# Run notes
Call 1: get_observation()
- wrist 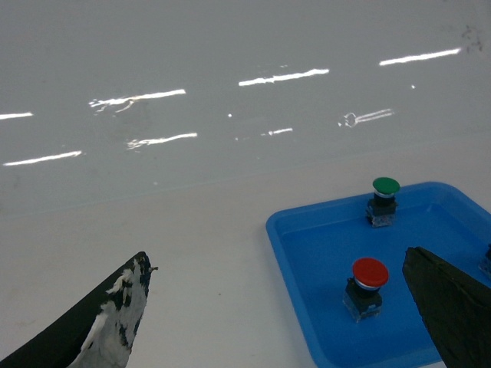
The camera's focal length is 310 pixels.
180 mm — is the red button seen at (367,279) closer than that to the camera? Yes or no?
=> No
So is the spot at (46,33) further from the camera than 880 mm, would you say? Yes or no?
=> No
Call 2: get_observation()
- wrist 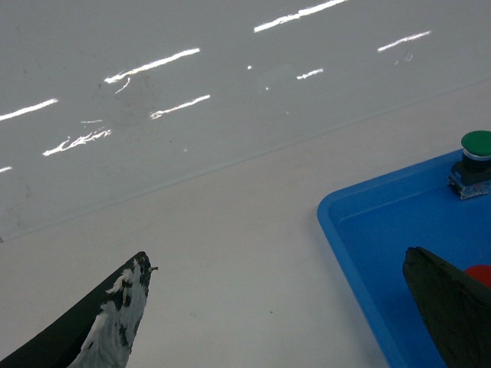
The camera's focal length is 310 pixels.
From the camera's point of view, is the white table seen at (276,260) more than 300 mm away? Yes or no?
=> Yes
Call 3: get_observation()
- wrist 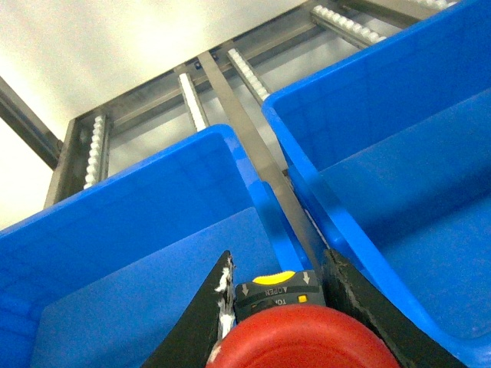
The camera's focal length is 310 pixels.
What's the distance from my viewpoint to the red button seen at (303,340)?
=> Approximately 64 mm.
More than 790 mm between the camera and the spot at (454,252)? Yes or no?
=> No
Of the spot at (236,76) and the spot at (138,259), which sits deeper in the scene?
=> Probably the spot at (236,76).
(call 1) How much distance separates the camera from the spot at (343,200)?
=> Maybe 507 mm.
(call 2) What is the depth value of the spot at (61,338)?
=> Estimated at 64 mm.
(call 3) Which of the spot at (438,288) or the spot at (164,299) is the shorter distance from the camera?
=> The spot at (438,288), I think.
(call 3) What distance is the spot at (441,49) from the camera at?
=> 402 mm from the camera.
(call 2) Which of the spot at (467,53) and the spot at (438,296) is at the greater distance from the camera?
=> The spot at (467,53) is more distant.
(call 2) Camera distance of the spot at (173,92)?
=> It's about 488 mm away.
